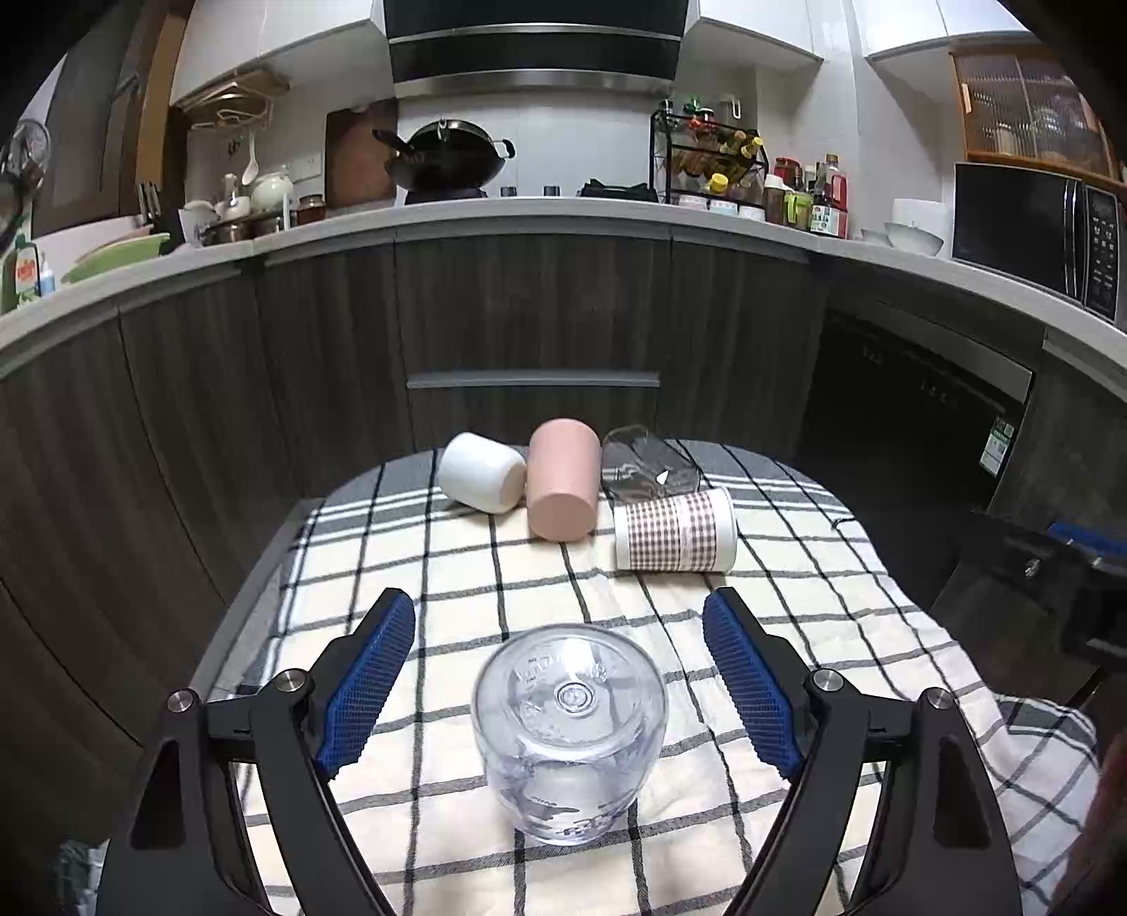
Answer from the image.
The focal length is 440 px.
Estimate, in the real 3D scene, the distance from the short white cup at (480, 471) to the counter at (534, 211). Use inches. ~25.4 inches
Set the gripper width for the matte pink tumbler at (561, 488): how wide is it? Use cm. ~6.5 centimeters
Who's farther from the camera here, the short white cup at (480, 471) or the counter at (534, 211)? The counter
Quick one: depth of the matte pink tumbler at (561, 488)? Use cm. ~35.8 centimeters
